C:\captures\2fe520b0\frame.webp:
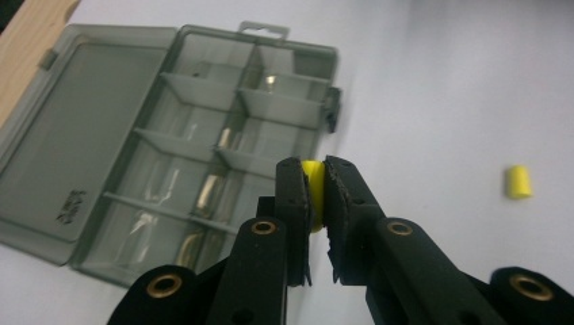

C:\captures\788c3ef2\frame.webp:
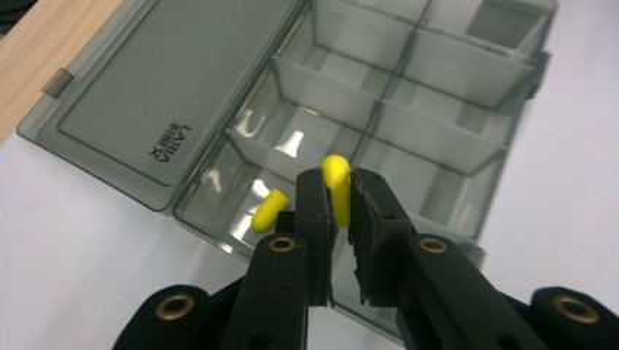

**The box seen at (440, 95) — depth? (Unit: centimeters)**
20.4 cm

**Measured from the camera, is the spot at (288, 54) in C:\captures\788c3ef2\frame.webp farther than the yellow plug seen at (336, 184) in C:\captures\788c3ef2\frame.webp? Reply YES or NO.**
YES

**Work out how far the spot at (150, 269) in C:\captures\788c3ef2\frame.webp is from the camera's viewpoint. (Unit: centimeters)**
18.1 cm

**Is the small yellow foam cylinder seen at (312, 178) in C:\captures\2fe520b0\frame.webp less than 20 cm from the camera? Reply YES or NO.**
YES

